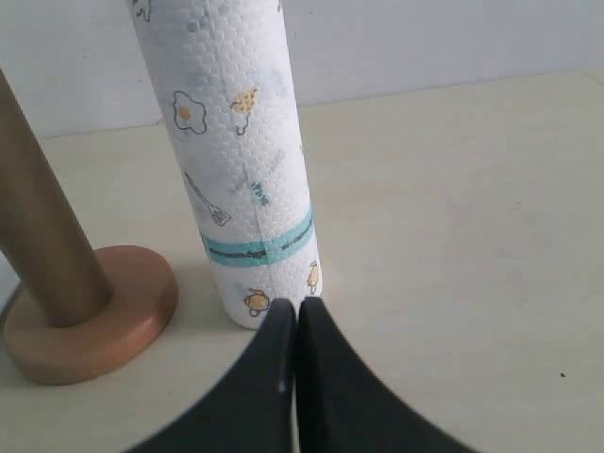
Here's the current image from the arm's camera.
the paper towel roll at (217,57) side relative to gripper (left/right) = left
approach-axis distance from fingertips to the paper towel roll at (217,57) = 6 inches
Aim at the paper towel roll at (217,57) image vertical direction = up
